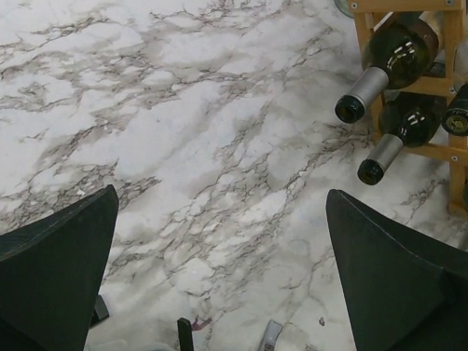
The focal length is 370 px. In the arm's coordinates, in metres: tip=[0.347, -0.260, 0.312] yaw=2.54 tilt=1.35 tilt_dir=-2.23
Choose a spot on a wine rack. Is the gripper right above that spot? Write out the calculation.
Wine rack: at (370, 6)
Spot straight below the gripper: (162, 283)
Gap right in the picture ≈ 0.188 m
Gap up in the picture ≈ 0.277 m
Picture right, in the arm's axes = (cos(yaw), sin(yaw)) = (cos(2.54), sin(2.54)) = (-0.824, 0.566)
Picture up, in the arm's axes = (-sin(yaw), cos(yaw)) = (-0.566, -0.824)
Move = gap right · picture right + gap up · picture up = 0.188 · (-0.824, 0.566) + 0.277 · (-0.566, -0.824) = (-0.312, -0.122) m
Goal = tip + move = (0.347, -0.260) + (-0.312, -0.122) = (0.035, -0.382) m
Length of the move = √((-0.312)² + (-0.122)²) = 0.335 m
Lined up (within 0.02 m)? 0.335 ≥ 0.02, so no
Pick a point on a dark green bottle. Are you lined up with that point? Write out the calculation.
Dark green bottle: at (409, 116)
Spot straight below the gripper: (162, 283)
Gap right in the picture ≈ 0.284 m
Gap up in the picture ≈ 0.199 m
Picture right, in the arm's axes = (cos(yaw), sin(yaw)) = (cos(2.54), sin(2.54)) = (-0.824, 0.566)
Picture up, in the arm's axes = (-sin(yaw), cos(yaw)) = (-0.566, -0.824)
Move = gap right · picture right + gap up · picture up = 0.284 · (-0.824, 0.566) + 0.199 · (-0.566, -0.824) = (-0.347, -0.003) m
Goal = tip + move = (0.347, -0.260) + (-0.347, -0.003) = (0.000, -0.263) m
Length of the move = √((-0.347)² + (-0.003)²) = 0.347 m
Lined up (within 0.02 m)? 0.347 ≥ 0.02, so no
